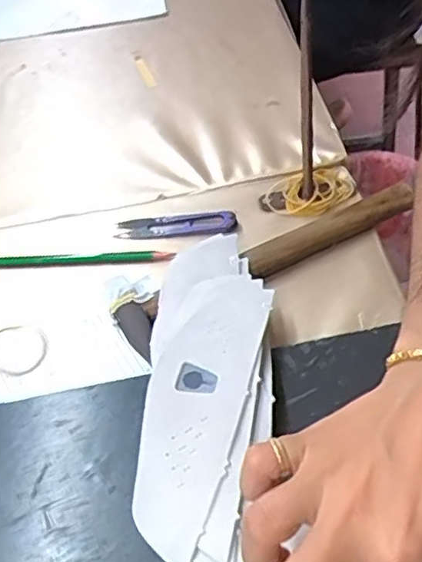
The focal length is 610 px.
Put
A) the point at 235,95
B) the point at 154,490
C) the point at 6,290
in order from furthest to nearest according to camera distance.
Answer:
the point at 235,95, the point at 6,290, the point at 154,490

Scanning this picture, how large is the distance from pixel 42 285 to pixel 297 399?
0.23 meters

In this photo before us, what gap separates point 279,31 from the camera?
2.414ft

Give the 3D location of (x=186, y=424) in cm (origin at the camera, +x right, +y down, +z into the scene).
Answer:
(-1.4, 7.9, 33.9)

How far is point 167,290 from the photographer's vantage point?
1.421 feet

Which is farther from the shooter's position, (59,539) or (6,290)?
(6,290)

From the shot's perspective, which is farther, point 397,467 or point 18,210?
point 18,210

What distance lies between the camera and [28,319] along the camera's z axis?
1.494 ft

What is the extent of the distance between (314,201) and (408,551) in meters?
0.31

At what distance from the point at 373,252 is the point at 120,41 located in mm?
437

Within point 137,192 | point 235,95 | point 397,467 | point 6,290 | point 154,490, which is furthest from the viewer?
point 235,95

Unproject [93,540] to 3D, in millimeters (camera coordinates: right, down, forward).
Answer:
(-62, 138, 328)

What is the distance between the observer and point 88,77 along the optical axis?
27.00 inches

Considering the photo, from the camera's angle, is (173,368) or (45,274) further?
(45,274)

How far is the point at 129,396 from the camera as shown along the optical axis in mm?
382

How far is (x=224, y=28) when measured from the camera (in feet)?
2.43

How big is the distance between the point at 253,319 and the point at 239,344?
26mm

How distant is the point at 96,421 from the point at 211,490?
0.09m

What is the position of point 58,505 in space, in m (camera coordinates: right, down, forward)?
(-0.084, 0.124, 0.342)

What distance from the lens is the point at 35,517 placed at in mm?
338

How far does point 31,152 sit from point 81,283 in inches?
7.77

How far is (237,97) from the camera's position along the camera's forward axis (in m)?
0.62

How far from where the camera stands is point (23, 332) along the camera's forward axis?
1.477ft
